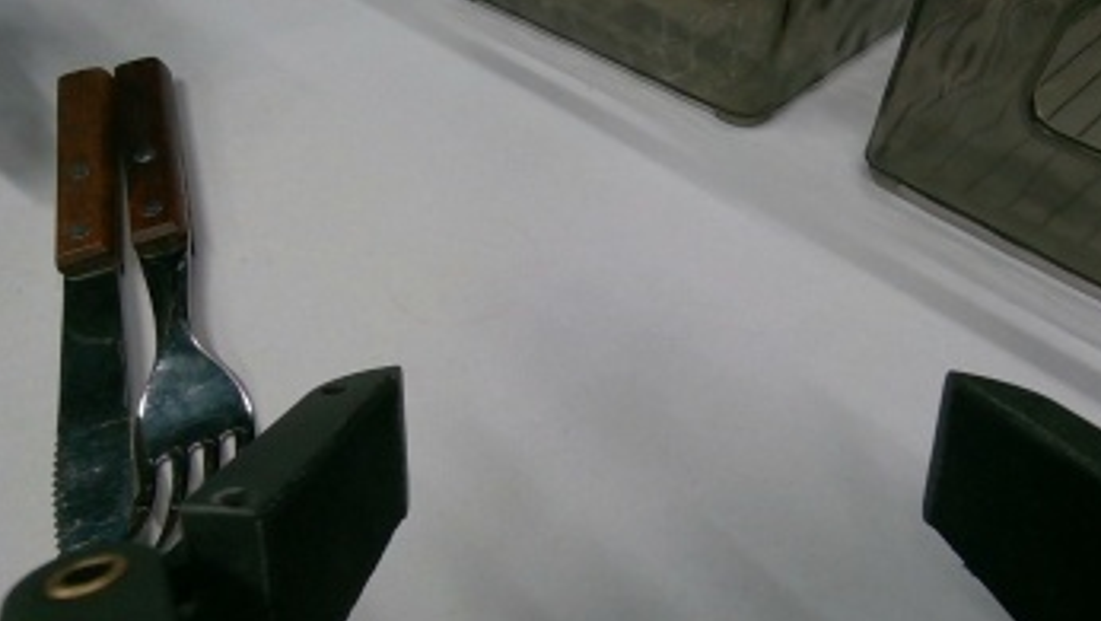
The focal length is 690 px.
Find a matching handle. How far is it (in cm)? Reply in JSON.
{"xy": [84, 151], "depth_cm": 20.0}
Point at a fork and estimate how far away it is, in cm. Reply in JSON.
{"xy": [192, 412], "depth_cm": 15.0}
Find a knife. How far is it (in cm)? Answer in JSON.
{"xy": [93, 463], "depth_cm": 14.1}
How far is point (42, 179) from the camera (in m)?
0.21
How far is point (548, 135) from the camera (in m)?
0.21
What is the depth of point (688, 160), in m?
0.20
